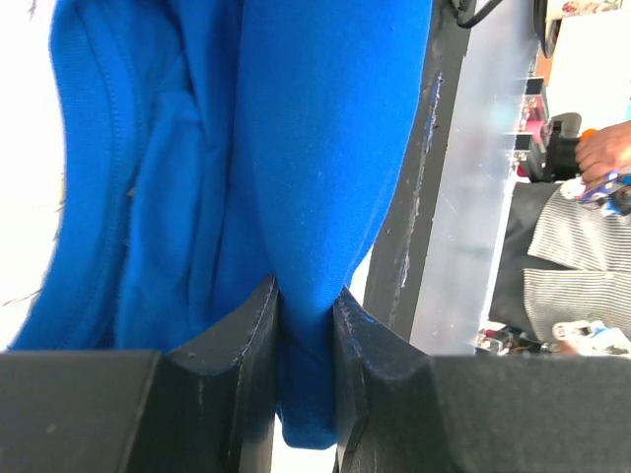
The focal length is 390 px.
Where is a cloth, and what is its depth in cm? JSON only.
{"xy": [252, 120], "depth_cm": 12.4}
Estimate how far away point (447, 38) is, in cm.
37.0
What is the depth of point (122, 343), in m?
0.14
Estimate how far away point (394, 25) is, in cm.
11.2
